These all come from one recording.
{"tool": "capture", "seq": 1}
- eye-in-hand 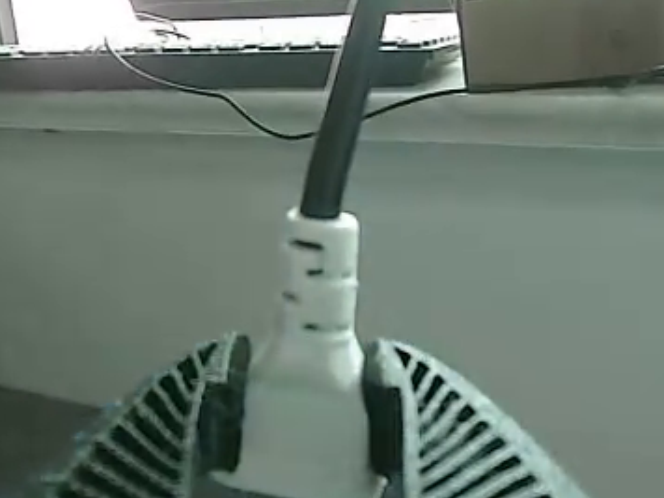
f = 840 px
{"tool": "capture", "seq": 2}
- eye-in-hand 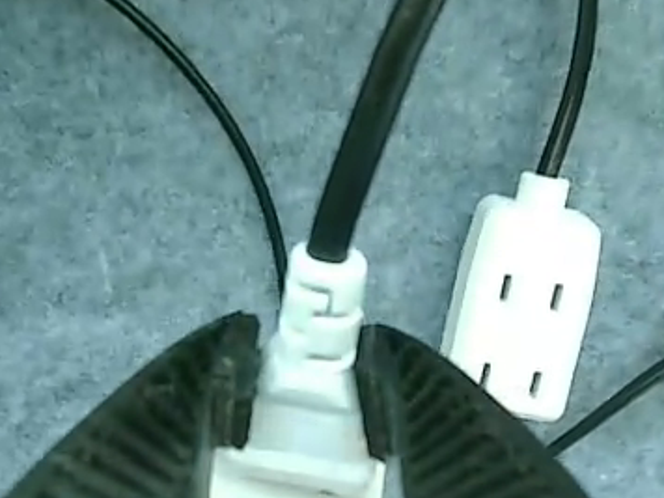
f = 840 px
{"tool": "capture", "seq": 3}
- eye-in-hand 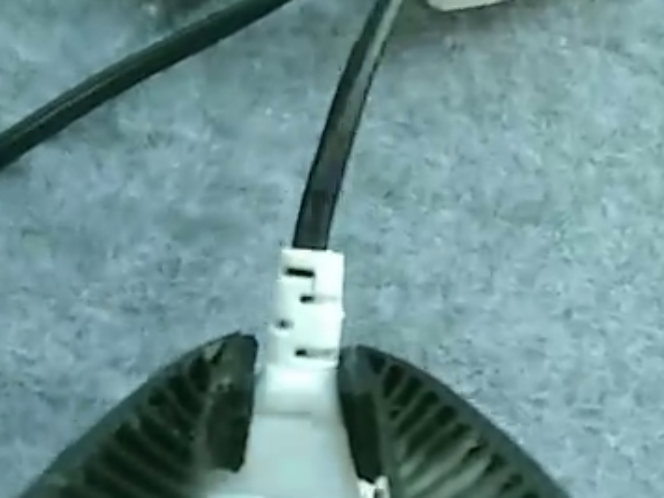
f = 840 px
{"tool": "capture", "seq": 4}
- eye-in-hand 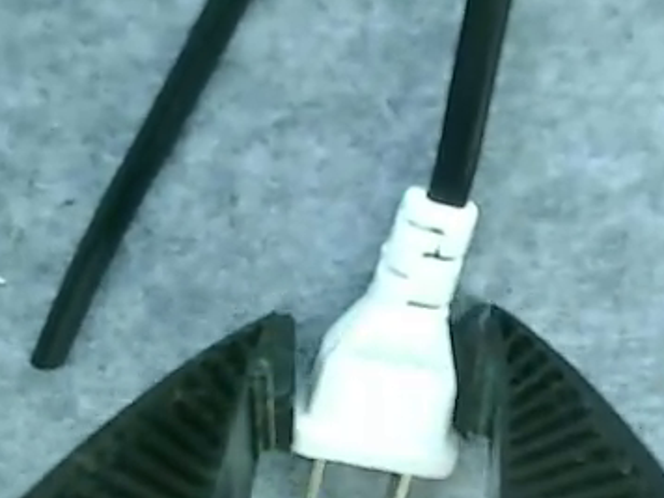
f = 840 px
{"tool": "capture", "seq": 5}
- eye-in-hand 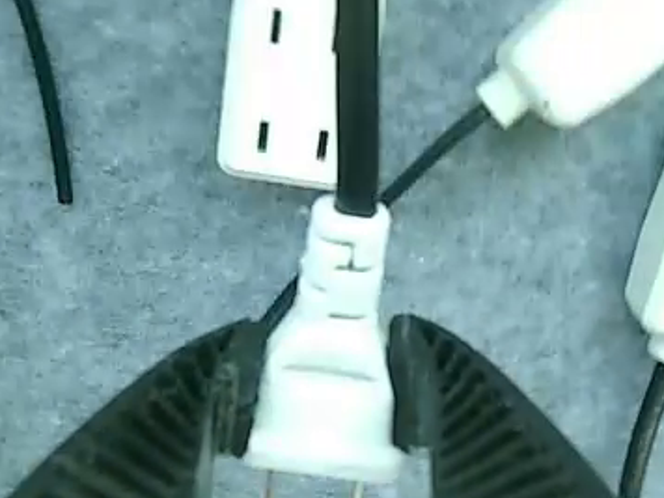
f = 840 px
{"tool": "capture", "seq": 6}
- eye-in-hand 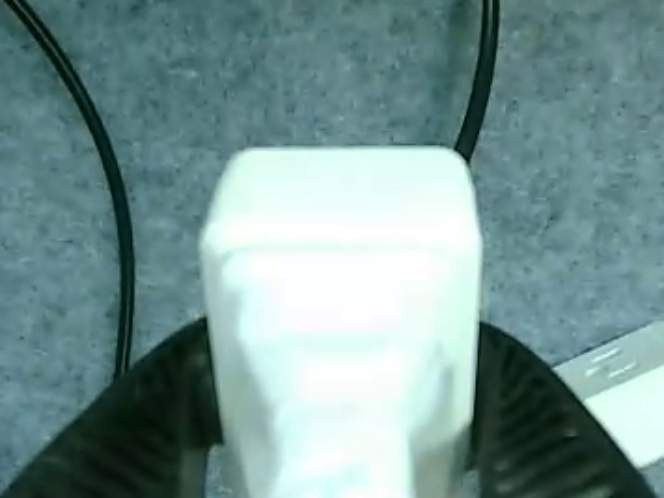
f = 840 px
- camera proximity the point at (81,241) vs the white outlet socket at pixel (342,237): The white outlet socket at pixel (342,237).
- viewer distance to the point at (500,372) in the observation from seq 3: 0.16 m.
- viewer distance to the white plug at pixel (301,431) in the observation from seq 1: 0.12 m.
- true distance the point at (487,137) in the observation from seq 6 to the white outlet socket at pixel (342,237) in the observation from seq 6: 0.13 m.
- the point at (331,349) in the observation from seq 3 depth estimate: 0.12 m.
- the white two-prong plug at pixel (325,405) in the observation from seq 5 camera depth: 0.12 m.
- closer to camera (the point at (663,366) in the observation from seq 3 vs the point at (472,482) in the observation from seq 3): The point at (472,482) in the observation from seq 3.
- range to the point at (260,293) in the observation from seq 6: 0.10 m.
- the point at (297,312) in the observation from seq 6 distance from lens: 0.10 m.
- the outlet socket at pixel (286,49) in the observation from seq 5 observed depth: 0.16 m.
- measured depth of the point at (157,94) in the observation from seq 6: 0.21 m.
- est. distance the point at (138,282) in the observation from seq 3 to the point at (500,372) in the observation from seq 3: 0.07 m.
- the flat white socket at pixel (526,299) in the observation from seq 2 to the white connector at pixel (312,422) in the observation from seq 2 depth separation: 0.07 m.
